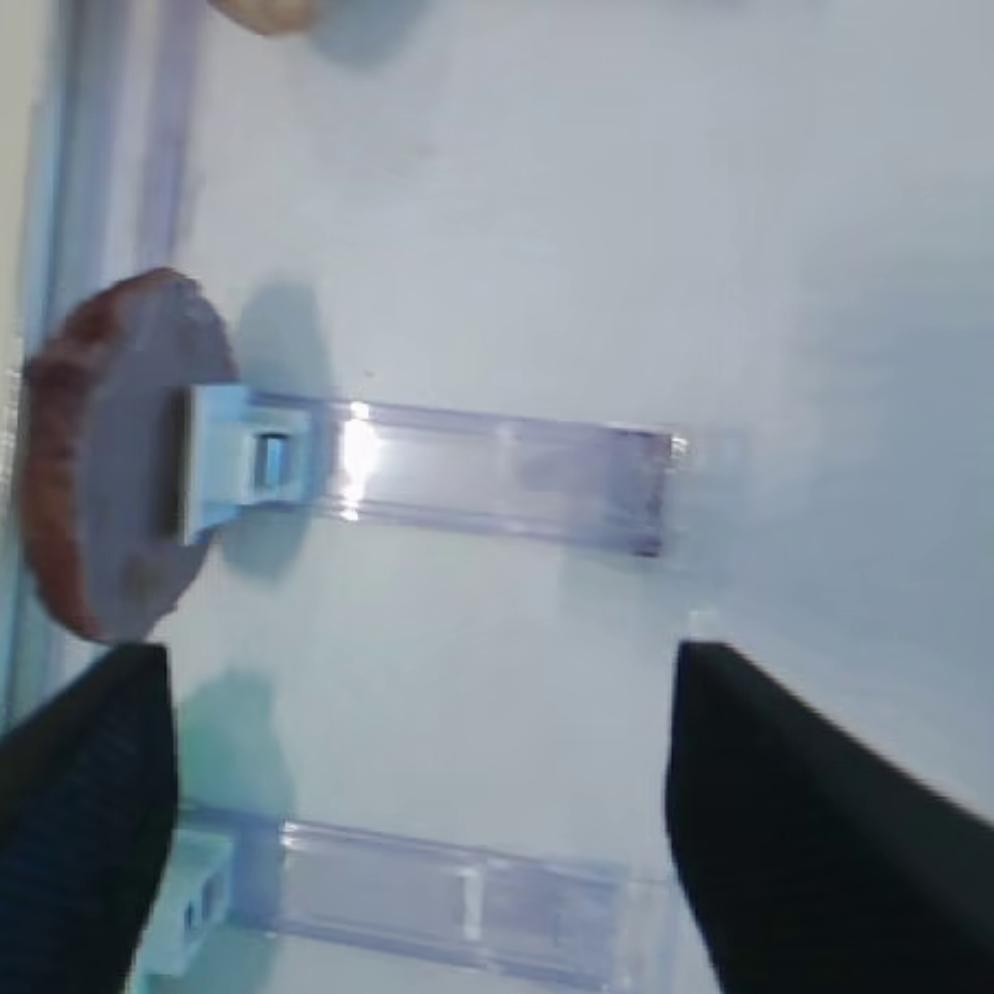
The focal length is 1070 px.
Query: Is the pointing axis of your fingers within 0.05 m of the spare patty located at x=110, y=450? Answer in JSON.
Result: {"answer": false}
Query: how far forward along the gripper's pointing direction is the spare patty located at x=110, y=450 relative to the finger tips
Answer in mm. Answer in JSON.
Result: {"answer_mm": 114}
